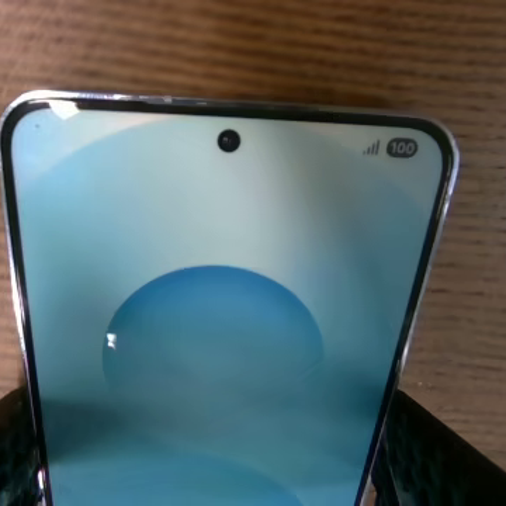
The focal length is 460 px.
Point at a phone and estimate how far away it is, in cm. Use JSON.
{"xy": [224, 224], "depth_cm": 7.1}
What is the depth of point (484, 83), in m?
0.07
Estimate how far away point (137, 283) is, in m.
0.07
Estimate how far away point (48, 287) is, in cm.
7.5
